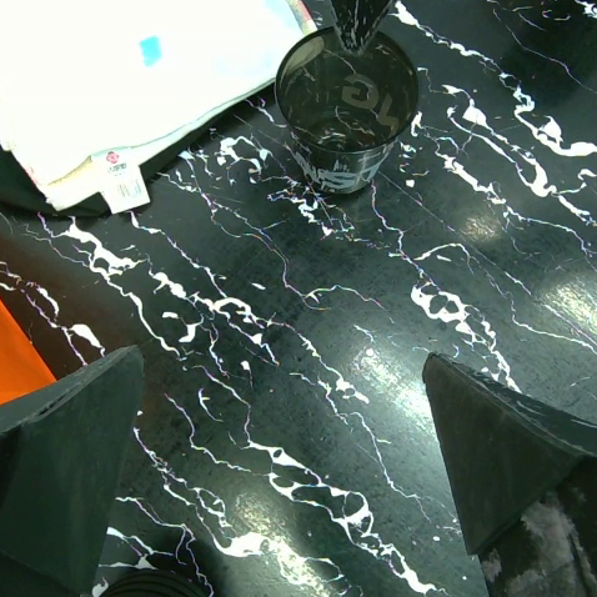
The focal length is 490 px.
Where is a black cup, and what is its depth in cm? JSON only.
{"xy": [347, 104], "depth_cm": 38.0}
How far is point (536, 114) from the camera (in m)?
0.39
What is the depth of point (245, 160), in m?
0.39
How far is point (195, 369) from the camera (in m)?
0.35
